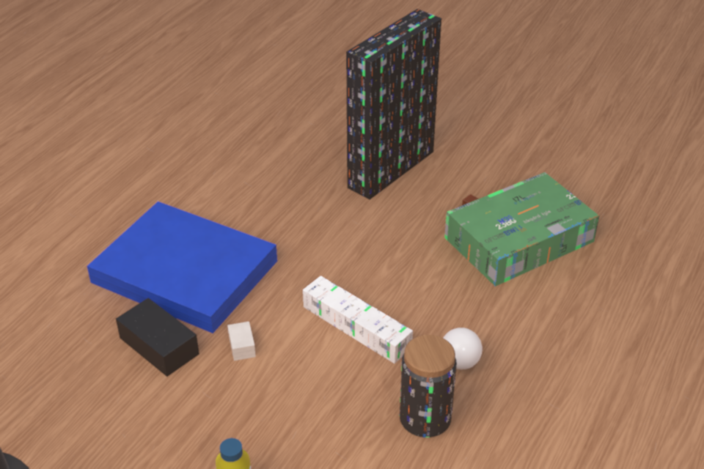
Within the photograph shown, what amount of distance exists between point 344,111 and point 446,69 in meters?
0.284

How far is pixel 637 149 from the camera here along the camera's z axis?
6.667 ft

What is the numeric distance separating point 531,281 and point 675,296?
24.2cm

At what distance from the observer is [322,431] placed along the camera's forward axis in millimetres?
1497

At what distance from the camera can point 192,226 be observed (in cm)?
179.1

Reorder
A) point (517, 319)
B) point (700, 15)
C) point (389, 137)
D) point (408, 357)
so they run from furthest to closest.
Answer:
point (700, 15) > point (389, 137) > point (517, 319) > point (408, 357)

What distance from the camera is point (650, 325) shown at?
1.659 metres

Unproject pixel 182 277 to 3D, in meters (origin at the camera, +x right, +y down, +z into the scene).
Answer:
(-0.283, 0.071, 1.691)

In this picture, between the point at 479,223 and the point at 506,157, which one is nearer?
the point at 479,223

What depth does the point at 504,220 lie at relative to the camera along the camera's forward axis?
1.766m

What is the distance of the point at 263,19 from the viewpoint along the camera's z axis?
2440 mm

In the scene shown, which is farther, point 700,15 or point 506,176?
point 700,15

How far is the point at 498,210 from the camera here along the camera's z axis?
70.37 inches

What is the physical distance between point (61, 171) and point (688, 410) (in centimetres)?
122.9

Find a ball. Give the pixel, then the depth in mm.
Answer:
(465, 346), 1546 mm

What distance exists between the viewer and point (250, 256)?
68.13 inches

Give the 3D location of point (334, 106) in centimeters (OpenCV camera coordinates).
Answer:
(-3.7, -27.1, 215.2)

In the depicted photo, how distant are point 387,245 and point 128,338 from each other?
48.7 cm
